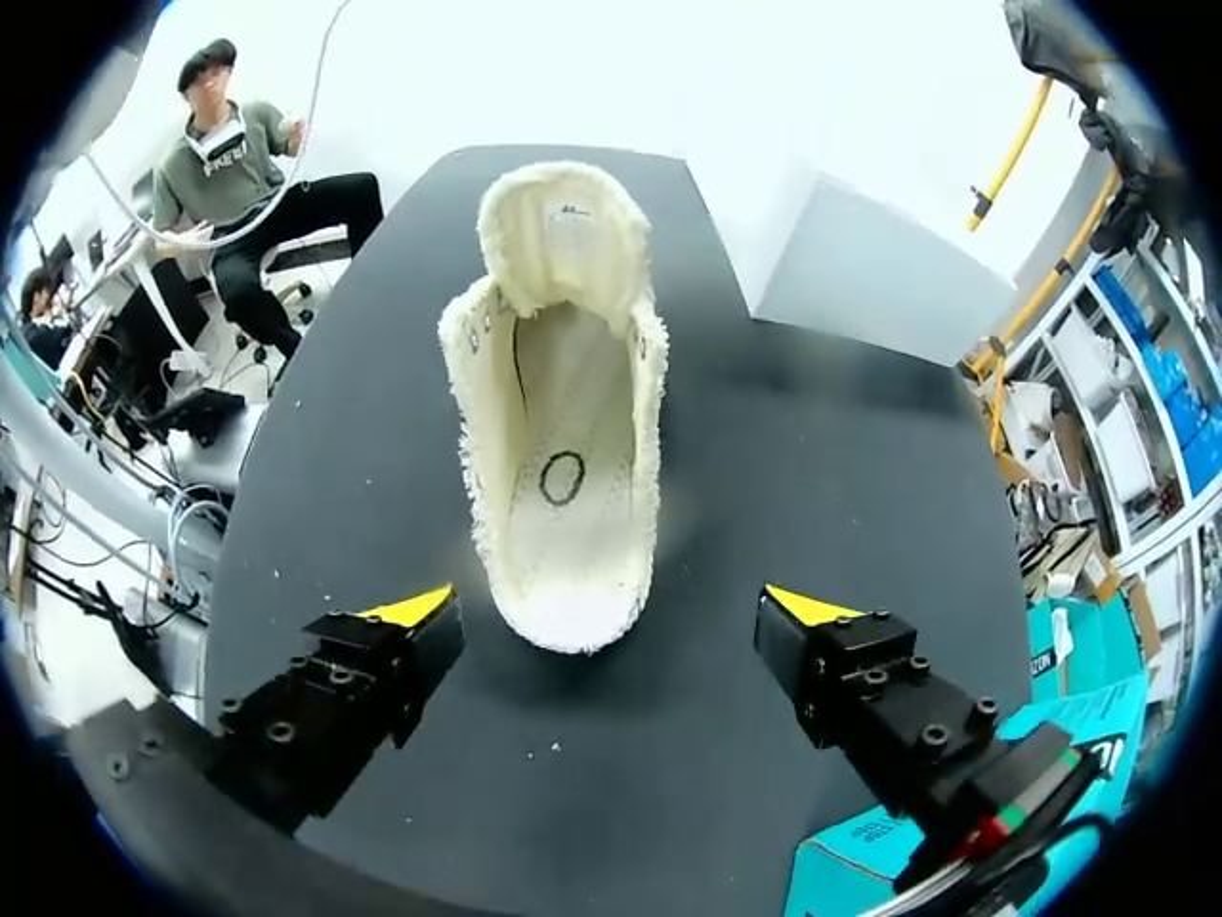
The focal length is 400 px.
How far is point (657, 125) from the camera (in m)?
1.04
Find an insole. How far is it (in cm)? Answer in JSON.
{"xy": [569, 514], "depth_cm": 20.3}
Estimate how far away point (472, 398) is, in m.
0.15
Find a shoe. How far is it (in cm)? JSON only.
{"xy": [554, 342], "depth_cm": 25.9}
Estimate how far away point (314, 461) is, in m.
0.21
